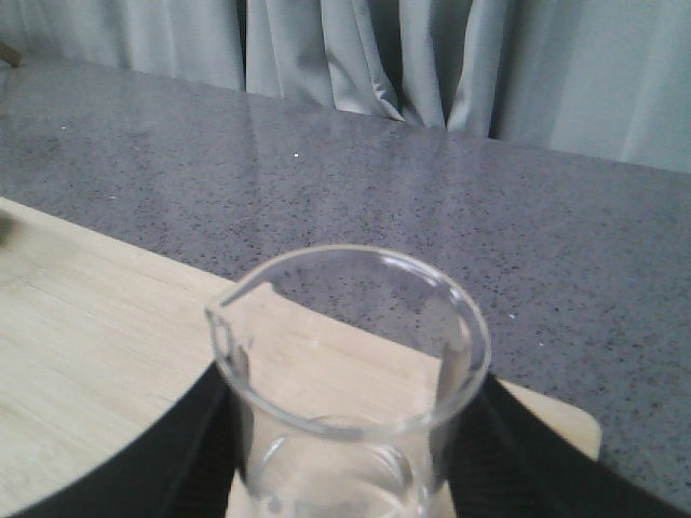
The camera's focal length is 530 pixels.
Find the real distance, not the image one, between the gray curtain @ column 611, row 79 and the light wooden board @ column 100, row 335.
425 mm

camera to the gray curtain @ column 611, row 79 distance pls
438 mm

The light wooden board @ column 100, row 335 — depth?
210 mm

